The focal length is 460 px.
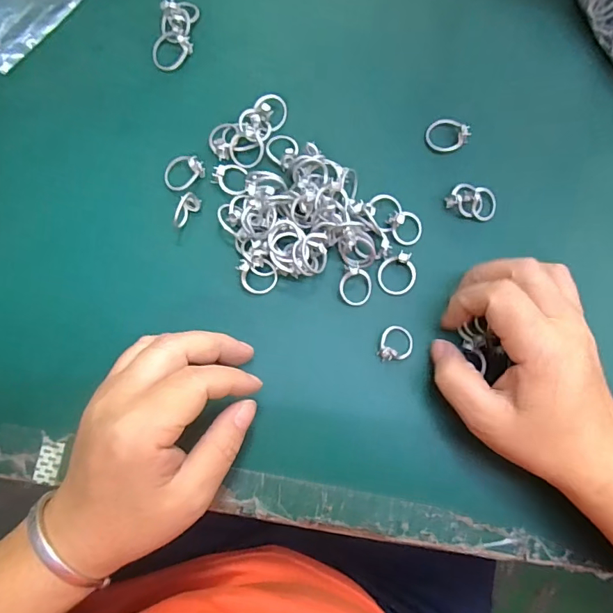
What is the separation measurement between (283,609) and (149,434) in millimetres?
145

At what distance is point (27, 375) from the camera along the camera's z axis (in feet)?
0.85

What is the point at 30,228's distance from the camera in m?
0.27

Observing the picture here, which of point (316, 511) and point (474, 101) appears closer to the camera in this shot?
point (316, 511)

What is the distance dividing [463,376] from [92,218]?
0.23 meters

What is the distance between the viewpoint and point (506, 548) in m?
0.26

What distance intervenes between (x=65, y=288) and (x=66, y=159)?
0.08 m

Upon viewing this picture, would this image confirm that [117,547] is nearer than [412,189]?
Yes

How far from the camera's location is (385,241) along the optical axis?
27.8 cm

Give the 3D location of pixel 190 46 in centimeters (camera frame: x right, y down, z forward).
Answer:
(-7.3, -16.1, 29.6)

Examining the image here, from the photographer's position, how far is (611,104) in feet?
1.06

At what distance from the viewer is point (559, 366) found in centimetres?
22.1

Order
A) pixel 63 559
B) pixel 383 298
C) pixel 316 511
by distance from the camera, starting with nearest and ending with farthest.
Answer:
pixel 63 559 → pixel 316 511 → pixel 383 298

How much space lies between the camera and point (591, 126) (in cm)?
31.7

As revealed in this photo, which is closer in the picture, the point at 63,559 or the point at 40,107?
the point at 63,559

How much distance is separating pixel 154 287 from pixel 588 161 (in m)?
0.29

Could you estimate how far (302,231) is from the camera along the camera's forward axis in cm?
26.8

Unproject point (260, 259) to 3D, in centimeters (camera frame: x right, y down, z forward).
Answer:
(-2.8, -2.6, 27.1)

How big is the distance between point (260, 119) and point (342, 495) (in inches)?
9.01

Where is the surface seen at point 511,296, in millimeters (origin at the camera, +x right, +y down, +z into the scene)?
(101, -4, 233)

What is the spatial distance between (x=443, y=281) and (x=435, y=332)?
0.107ft

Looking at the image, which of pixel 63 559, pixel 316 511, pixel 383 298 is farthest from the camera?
pixel 383 298

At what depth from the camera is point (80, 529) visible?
7.77 inches
